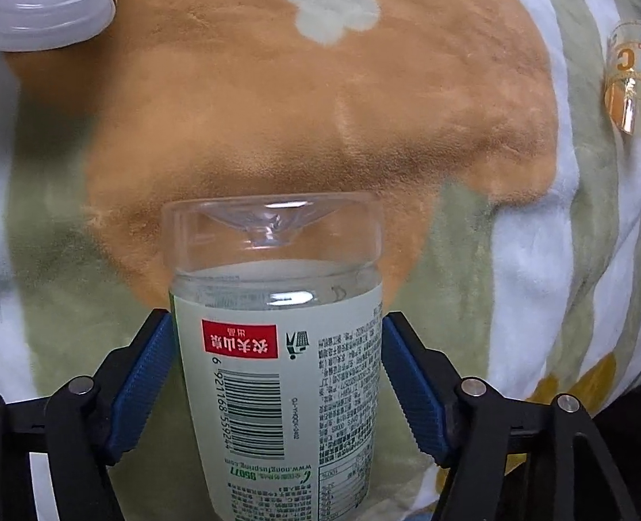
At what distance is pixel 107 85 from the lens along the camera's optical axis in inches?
4.24

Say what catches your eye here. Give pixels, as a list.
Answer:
- clear cup [276, 334]

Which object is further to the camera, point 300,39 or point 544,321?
point 544,321

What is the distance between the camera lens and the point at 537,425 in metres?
0.071

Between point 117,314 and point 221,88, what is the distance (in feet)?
0.326

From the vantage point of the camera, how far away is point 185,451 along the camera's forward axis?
0.448 ft

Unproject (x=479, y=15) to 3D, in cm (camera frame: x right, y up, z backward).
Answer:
(9.7, 13.6, -15.3)

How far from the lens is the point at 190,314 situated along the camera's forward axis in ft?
0.304

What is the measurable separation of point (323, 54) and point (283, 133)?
41mm

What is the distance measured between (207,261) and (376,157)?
0.298 ft

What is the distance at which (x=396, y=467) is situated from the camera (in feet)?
0.599

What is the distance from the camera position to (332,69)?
13.7 cm

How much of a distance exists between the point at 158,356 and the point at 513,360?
0.654 feet

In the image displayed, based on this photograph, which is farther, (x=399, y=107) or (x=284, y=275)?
(x=399, y=107)

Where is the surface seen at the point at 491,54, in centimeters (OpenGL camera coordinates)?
(10.0, 11.2, -15.9)

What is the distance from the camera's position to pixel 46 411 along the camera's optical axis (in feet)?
0.190

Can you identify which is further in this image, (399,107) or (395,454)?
(395,454)

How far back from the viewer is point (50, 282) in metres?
0.107
